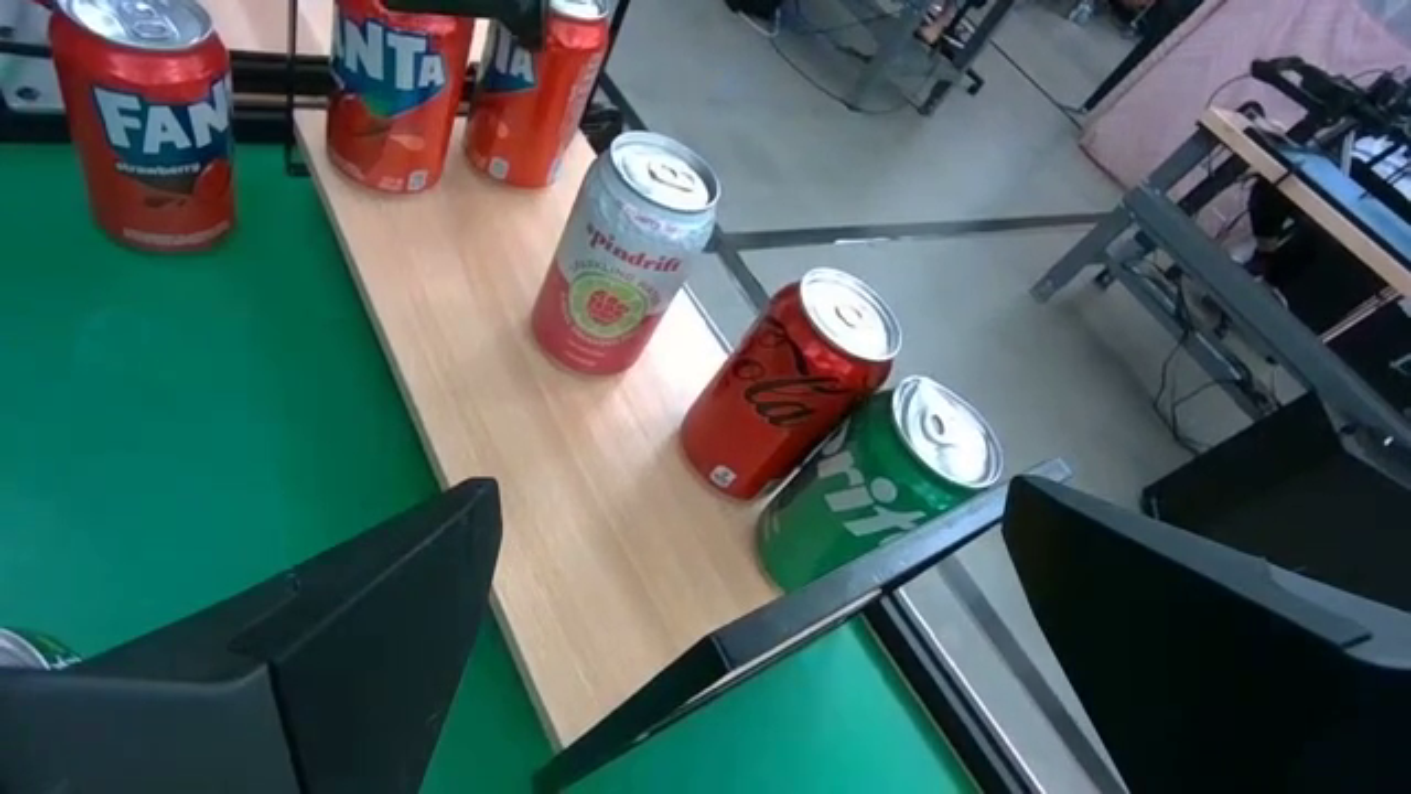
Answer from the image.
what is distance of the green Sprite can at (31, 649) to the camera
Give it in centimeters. Approximately 17.0 centimeters.
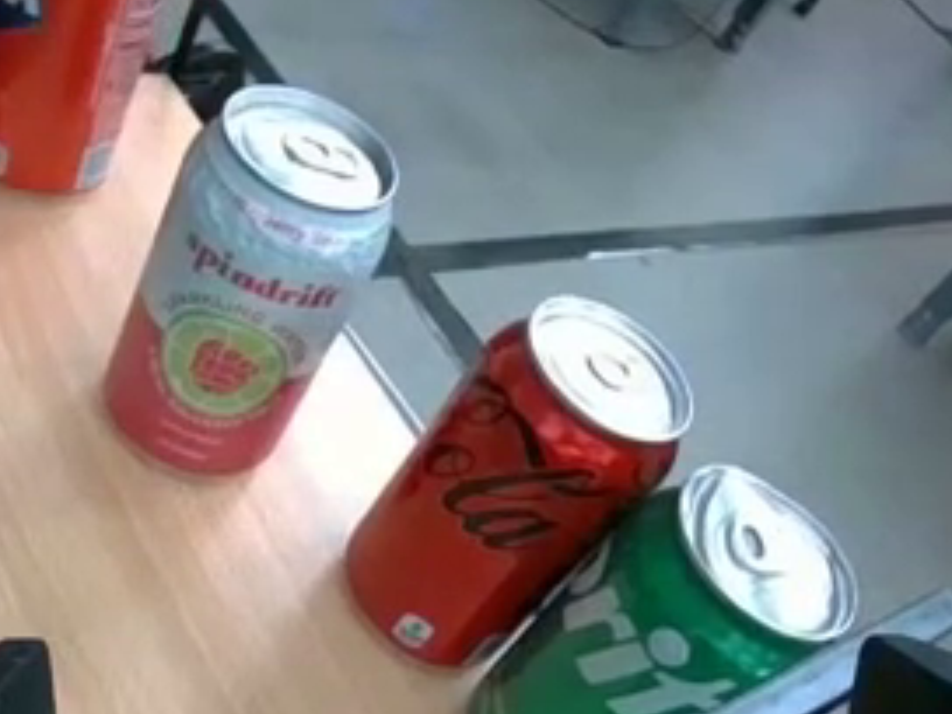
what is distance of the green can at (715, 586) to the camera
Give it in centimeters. Approximately 28.5 centimeters.
